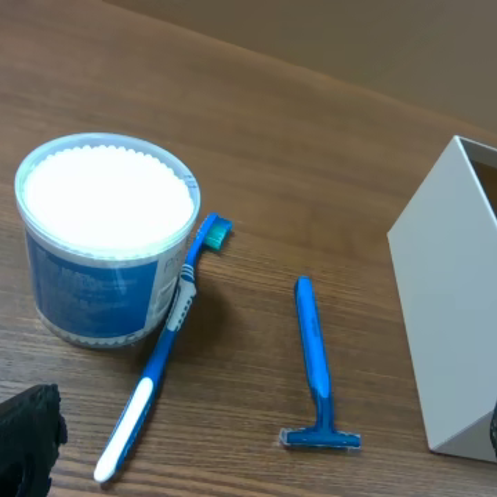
I need the length of the container at (102,289). In mm, please. Leave out the unit.
108
What's the container at (102,289)'s width? In mm, please. Leave out the unit.
65
How far is it from the container at (102,289) over to the blue razor at (320,436)? In mm, please. Leave out the unit.
133
